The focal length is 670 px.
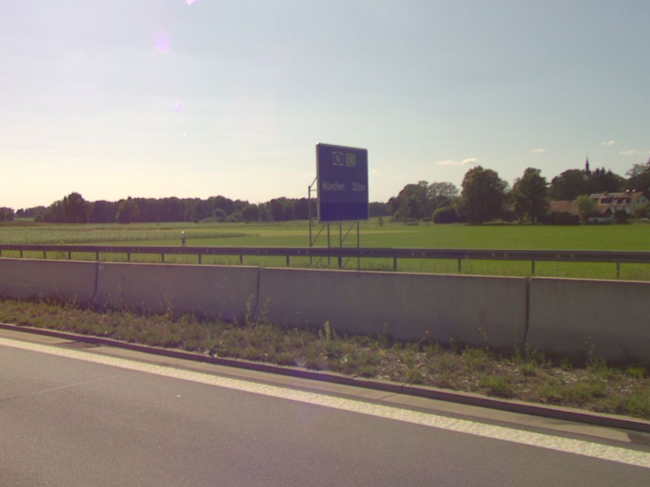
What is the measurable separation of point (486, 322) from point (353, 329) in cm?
152

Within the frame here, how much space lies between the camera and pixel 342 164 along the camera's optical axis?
24778 mm

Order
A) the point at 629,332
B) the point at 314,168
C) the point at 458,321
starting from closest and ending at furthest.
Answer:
1. the point at 629,332
2. the point at 458,321
3. the point at 314,168

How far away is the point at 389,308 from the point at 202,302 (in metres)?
2.94

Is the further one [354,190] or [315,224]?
[354,190]

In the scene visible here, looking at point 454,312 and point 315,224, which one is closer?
point 454,312

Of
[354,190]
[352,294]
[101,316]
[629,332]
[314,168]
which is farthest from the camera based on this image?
[354,190]

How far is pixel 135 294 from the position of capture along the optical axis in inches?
411

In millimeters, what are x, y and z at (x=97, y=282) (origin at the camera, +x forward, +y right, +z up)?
(10949, -3852, -648)

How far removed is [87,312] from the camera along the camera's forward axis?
34.0 feet

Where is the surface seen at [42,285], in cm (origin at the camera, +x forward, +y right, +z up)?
(1179, -525, -78)

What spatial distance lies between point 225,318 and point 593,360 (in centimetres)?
454

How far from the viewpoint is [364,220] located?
26.3 meters

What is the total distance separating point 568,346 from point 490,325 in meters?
0.78

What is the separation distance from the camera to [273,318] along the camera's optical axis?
8965 millimetres

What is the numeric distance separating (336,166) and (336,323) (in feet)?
53.5

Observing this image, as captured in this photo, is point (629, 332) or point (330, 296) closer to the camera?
point (629, 332)

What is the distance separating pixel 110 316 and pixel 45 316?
4.24 ft

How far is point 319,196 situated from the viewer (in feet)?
76.7

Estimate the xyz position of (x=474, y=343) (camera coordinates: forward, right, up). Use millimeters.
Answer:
(7534, 1539, -1019)

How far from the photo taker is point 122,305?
10.4m

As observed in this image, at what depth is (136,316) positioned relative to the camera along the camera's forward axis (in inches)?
399

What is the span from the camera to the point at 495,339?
7475 millimetres
